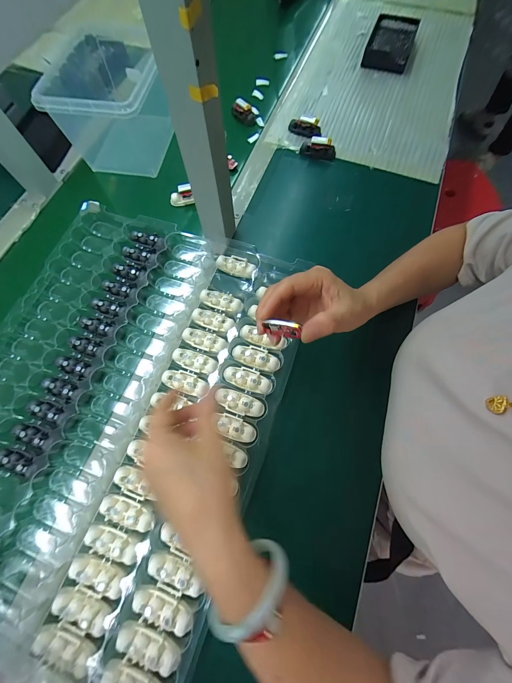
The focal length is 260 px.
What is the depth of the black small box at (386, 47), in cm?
55.8
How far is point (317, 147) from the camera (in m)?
0.454
